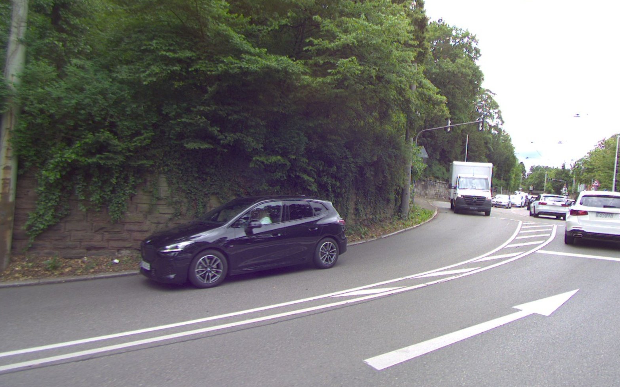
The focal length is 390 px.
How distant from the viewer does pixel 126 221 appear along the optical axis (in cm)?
912

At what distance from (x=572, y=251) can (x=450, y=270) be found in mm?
4515

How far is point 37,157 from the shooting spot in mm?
8255

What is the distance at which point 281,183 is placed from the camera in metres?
11.5

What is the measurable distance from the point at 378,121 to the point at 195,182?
21.8 ft

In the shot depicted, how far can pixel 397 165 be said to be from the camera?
15342 mm

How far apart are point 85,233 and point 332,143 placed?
7052 millimetres

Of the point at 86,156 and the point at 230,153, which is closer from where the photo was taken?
the point at 86,156

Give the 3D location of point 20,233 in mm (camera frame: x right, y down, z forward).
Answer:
(-5805, 775, 8207)

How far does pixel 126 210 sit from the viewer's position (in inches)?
357

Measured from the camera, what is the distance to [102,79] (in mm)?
8171

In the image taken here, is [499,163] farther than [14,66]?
Yes

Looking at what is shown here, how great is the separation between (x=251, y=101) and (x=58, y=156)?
4.34 m

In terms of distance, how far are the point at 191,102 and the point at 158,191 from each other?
2174 millimetres

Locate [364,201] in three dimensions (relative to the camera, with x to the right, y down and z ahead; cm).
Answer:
(205, 29, 1458)

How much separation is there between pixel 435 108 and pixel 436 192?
33935mm

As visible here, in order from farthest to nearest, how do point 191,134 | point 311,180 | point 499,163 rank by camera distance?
point 499,163 → point 311,180 → point 191,134

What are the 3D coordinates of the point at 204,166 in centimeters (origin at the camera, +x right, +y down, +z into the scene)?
(-261, -65, 994)

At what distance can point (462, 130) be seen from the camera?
53.8 m

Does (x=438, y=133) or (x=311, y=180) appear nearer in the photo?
(x=311, y=180)

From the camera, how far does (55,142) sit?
8.16m

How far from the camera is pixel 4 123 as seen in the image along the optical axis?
25.5 feet

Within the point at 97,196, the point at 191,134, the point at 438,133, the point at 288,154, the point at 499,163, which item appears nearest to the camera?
the point at 97,196
